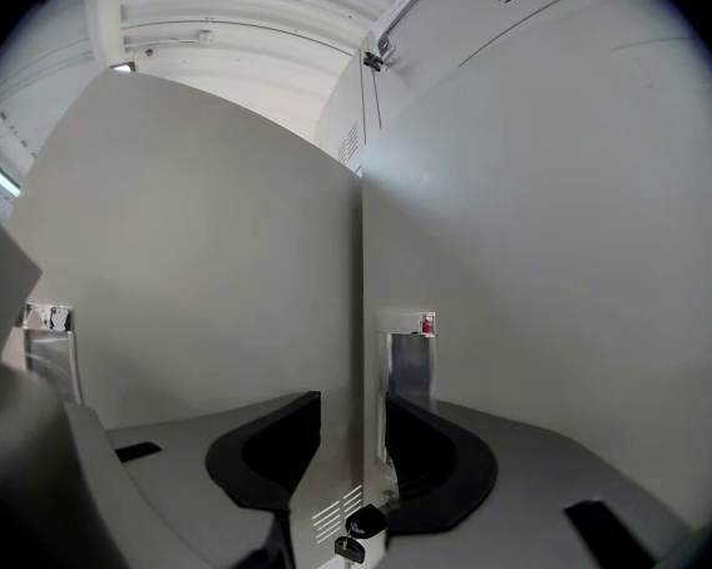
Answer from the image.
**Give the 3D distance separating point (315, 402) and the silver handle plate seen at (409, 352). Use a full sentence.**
The vector from point (315, 402) to the silver handle plate seen at (409, 352) has a length of 6 cm.

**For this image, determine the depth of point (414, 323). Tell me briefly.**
In camera coordinates, point (414, 323) has a depth of 10 cm.

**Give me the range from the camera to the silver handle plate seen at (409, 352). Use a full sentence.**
The distance from the camera to the silver handle plate seen at (409, 352) is 10 cm.

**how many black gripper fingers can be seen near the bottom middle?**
there are two black fingers.

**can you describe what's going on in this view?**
the camera is looking up at tall, plain grey metal cabinets with recessed silver handles, under a white ridged ceiling. the gripper's two black fingers are open at the bottom, and a key with a black head hangs near the cabinet between them.

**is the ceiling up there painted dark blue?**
no, it's white

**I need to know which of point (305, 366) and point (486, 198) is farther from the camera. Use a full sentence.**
Of point (305, 366) and point (486, 198), the one with the larger depth is point (305, 366).

